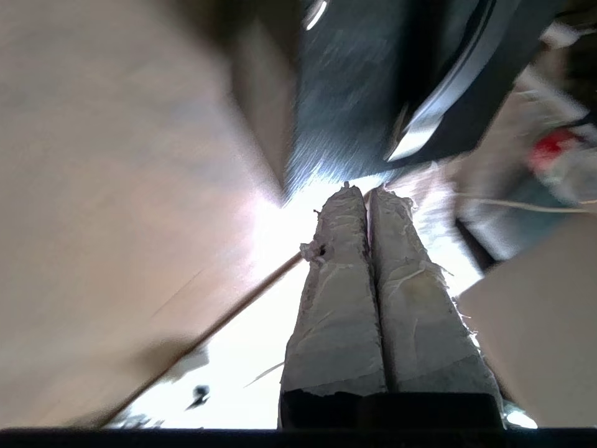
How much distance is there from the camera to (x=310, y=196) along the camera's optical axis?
0.869 ft

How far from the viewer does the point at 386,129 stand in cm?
24.5

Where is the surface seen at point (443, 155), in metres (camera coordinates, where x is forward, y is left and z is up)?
(0.300, -0.112, 0.053)

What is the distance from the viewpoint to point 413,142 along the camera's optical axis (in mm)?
257

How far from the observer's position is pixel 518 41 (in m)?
0.236

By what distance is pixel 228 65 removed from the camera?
331mm

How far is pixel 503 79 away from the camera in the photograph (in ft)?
0.845

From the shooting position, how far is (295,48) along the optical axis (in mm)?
186

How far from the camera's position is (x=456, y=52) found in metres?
0.198

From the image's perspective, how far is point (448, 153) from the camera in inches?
11.78
